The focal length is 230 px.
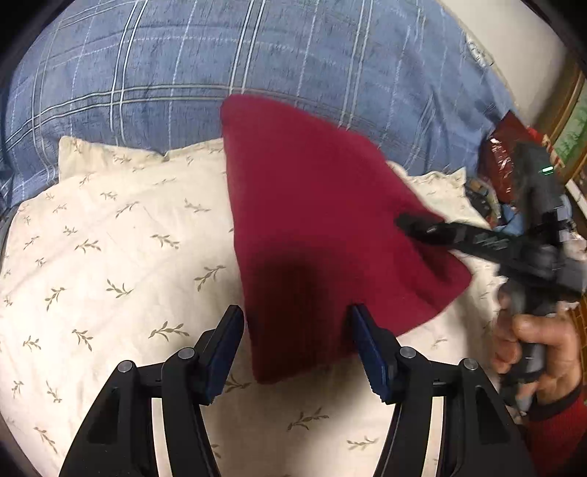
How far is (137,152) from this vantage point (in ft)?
0.67

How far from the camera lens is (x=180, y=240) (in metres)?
0.16

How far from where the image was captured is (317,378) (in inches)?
4.53

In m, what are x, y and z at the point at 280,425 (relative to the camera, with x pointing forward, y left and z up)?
(0.094, 0.007, -0.092)

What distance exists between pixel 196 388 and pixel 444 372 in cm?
9.1

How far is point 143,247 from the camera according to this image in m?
0.15

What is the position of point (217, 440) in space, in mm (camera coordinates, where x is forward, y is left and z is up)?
(80, 38, -95)

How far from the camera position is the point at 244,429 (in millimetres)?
89

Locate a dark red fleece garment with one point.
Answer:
[312, 206]

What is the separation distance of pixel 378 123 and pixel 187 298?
1.098ft

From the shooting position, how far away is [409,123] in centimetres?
29.9

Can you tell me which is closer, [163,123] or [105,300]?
[105,300]

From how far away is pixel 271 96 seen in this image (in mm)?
228

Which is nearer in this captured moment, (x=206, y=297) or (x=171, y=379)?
(x=171, y=379)

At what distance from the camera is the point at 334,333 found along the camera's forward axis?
123 mm

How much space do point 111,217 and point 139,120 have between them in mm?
121

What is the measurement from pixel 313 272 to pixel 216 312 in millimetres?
67

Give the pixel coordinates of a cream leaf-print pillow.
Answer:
[110,257]

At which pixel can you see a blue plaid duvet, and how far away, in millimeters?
(257,59), 194 millimeters

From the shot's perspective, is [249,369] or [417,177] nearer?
[249,369]
